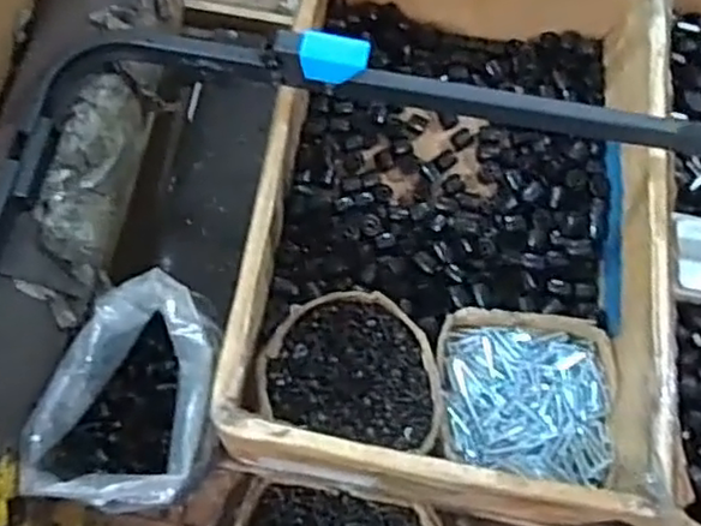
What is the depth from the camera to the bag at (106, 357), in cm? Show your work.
Edges: (146, 271), (145, 513)
True size across the view ≈ 20.7 cm
Size in pixels = √((146 - 145)² + (513 - 271)²) = 242 px
Focal length ≈ 770 px
Depth = focal length · true size / size in pixels = 770 · 20.7 / 242 = 65.9 cm
